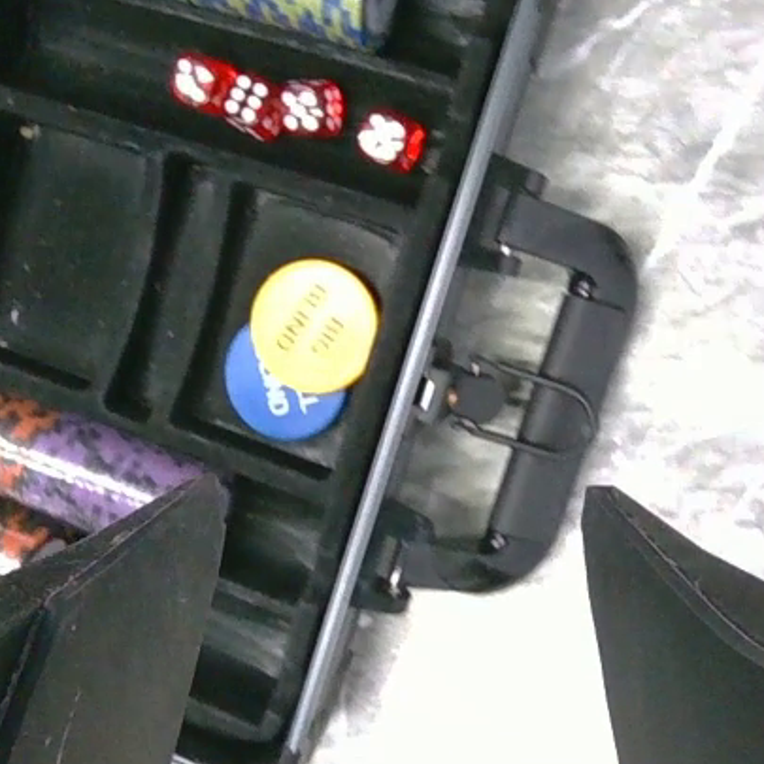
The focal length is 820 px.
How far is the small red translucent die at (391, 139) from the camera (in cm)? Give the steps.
Physical span: about 2.3 cm
Edges: (362, 125), (421, 154)
Span in pixels = sqrt((421 - 362)^2 + (154 - 125)^2) = 66 px
Depth = focal length * physical span / span in pixels = 820 * 2.3 / 66 = 28.6 cm
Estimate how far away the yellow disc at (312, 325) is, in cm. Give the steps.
Physical span: about 4.8 cm
Edges: (294, 387), (331, 262)
Span in pixels = sqrt((331 - 294)^2 + (387 - 262)^2) = 130 px
Depth = focal length * physical span / span in pixels = 820 * 4.8 / 130 = 30.3 cm
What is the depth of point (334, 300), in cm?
29.8
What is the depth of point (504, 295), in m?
0.30
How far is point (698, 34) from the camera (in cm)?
28.1
